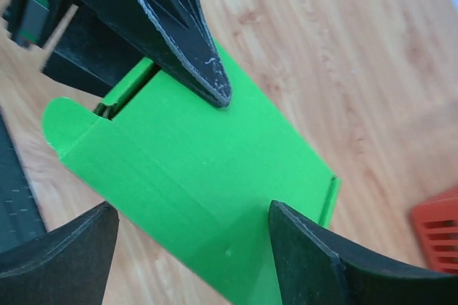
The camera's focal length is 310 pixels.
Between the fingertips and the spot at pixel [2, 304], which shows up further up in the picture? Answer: the fingertips
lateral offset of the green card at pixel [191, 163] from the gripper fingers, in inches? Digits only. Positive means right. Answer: +0.2
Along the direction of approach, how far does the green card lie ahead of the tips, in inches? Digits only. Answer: 0.3
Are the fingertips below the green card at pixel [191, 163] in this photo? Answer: yes
